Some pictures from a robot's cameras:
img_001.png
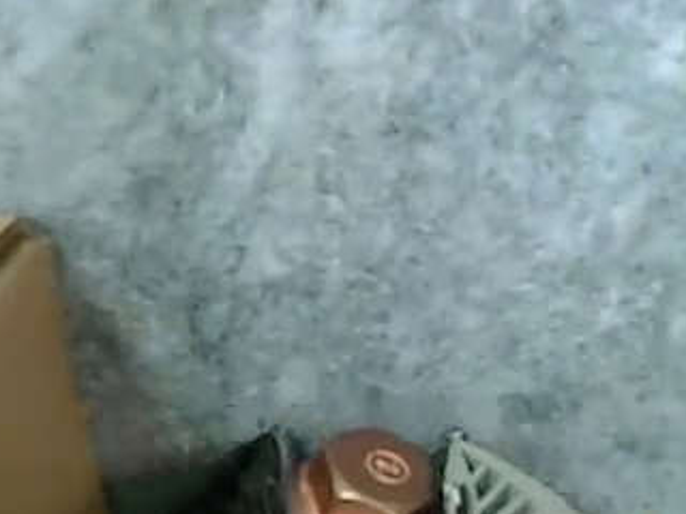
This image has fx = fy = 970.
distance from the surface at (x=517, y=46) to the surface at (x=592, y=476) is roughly 57mm
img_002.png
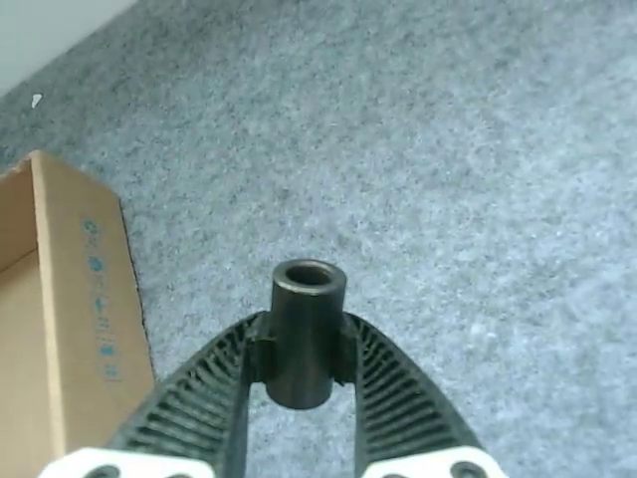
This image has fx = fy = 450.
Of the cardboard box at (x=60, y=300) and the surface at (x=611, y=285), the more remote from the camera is the cardboard box at (x=60, y=300).
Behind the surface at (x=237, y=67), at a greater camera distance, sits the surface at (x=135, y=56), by 41mm.
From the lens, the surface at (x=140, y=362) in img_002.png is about 208mm away.
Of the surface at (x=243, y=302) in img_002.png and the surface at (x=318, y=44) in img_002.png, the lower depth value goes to the surface at (x=243, y=302) in img_002.png.
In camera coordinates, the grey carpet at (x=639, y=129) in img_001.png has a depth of 106mm.
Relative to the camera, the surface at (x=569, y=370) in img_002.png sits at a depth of 150mm.
